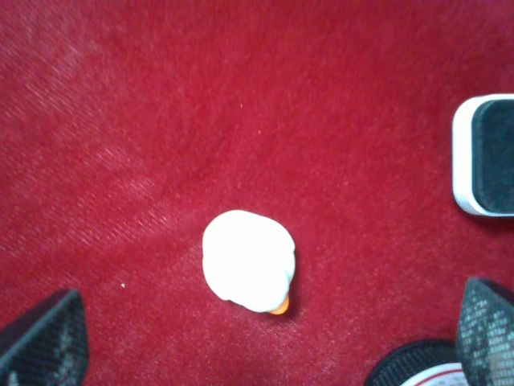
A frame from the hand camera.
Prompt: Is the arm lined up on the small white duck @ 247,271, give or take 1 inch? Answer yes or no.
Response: No.

